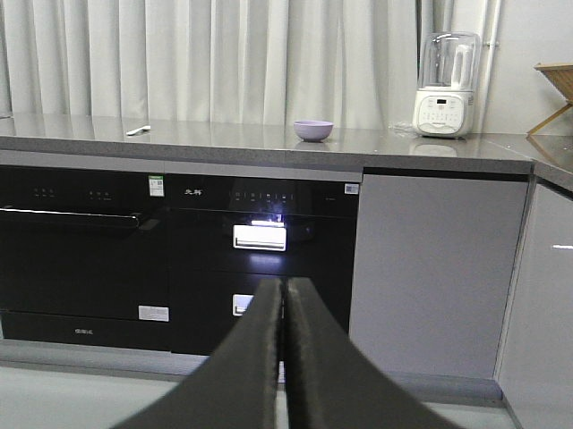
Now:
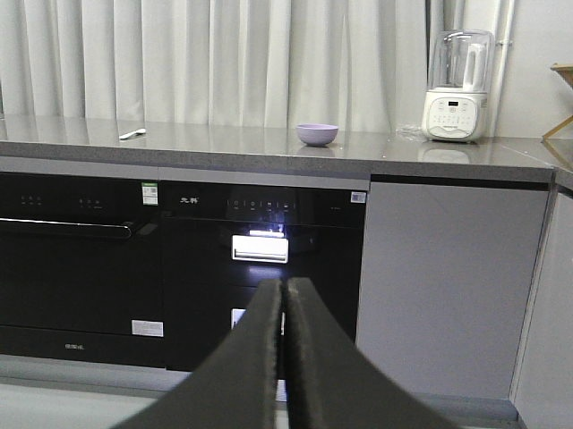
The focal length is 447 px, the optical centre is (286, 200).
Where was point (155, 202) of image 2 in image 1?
[161, 194]
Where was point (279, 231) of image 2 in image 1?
[278, 220]
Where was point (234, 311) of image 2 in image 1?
[235, 297]
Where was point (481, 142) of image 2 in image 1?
[468, 138]
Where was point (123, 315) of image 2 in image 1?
[130, 300]
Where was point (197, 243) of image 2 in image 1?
[200, 233]
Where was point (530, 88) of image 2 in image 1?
[515, 86]
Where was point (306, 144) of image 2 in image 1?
[303, 139]
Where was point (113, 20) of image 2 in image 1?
[118, 22]
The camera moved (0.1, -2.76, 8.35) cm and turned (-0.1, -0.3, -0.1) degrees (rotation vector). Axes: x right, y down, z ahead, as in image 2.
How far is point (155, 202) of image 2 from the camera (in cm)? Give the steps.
Same point in image 1: (161, 194)
Lens distortion: small
Without the rotation = (161, 194) rotated by (0.1, 0.3, 0.1) degrees = (164, 193)
Disparity in x = 164 - 155 = 9 px, too small to triangulate
Estimated depth: about 127.5 cm
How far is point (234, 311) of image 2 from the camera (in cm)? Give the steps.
Same point in image 1: (235, 297)
Lens distortion: small
Without the rotation = (235, 297) rotated by (0.1, 0.3, 0.1) degrees = (237, 296)
Disparity in y = 296 - 311 = -15 px
Pixels from centre = 296 - 200 = 96 px
Depth = (focal length * move down - pixels from centre * move ahead) / disparity = (447 * (-2.76) - 96 * 8.35) / (-15) = (-1233.72 - 801.6) / (-15) = -2035.32 / (-15) = 135.7 cm
